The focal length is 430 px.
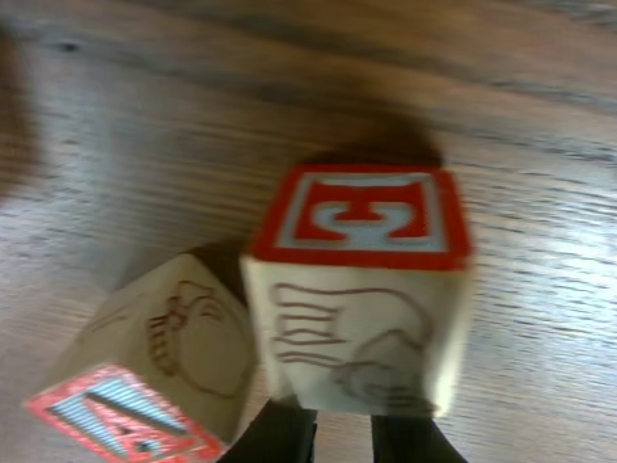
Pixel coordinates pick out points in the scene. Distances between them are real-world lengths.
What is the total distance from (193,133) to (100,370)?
4.6cm

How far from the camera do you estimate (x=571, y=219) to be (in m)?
0.076

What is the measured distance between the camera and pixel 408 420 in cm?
6.6

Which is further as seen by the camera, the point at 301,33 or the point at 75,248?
the point at 75,248

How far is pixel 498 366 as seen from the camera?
0.329 ft

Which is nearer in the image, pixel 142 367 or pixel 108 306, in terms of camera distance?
pixel 142 367

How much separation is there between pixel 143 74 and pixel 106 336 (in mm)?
50

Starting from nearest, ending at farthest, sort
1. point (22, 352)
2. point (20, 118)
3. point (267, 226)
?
point (267, 226), point (20, 118), point (22, 352)

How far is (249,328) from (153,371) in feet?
0.084

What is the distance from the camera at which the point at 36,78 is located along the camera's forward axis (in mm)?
80

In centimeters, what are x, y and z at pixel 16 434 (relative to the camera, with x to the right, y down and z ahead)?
(-10.3, 7.2, 15.8)

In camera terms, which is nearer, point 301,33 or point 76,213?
point 301,33

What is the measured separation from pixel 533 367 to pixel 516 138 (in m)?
0.060

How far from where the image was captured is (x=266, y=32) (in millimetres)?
68

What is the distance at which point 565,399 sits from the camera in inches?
4.04

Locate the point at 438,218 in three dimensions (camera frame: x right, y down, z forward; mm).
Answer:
(19, -2, 62)

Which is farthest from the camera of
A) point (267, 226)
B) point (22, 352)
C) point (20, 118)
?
point (22, 352)

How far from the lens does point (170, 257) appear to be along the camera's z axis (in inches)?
3.88

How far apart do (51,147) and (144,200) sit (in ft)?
0.065

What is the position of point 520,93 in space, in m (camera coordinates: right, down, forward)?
(0.034, -0.022, 0.066)

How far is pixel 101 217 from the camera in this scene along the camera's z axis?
0.313 feet

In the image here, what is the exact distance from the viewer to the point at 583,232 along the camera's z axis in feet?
0.253

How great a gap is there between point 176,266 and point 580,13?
8.6cm
